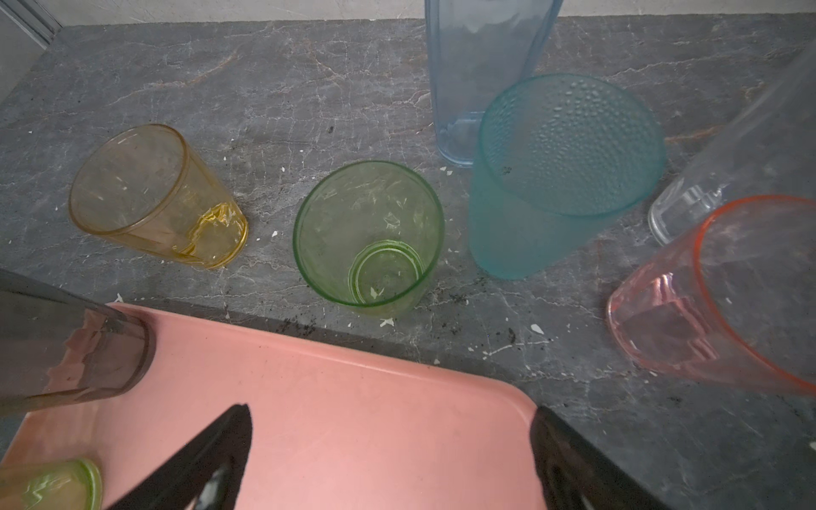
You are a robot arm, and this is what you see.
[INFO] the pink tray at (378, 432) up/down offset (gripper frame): Down 10.4 cm
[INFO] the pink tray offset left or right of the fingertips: Left 0.6 cm
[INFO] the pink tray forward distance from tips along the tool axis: 6.3 cm
